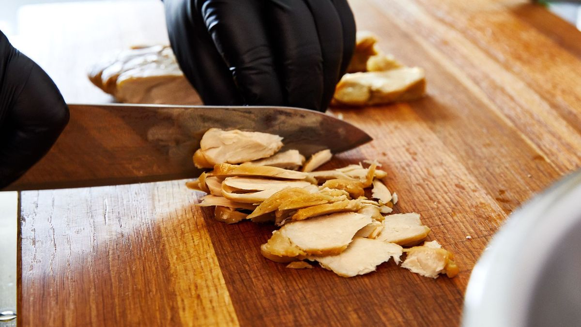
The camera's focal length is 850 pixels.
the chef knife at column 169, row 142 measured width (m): 0.039
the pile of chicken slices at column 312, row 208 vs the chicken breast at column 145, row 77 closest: pile of chicken slices
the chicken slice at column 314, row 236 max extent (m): 0.057
